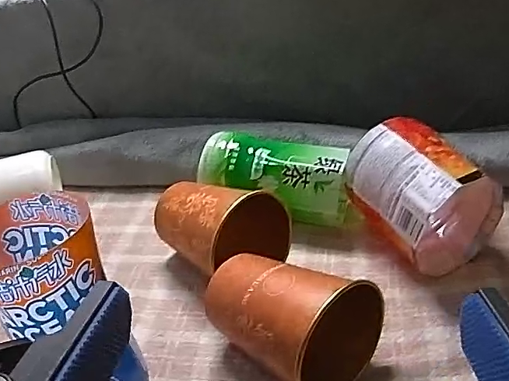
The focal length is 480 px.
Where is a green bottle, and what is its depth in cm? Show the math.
Pixel: (303, 174)
Endpoints: (199, 165), (344, 189)
Size in pixels = √((344 − 199)² + (189 − 165)²) = 147 px
Physical size ≈ 11.7 cm
Distance = focal length × physical size ÷ size in pixels = 480 × 11.7 ÷ 147 = 38.2 cm
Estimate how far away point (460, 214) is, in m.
0.297
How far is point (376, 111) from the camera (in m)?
0.460
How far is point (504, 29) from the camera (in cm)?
40.7
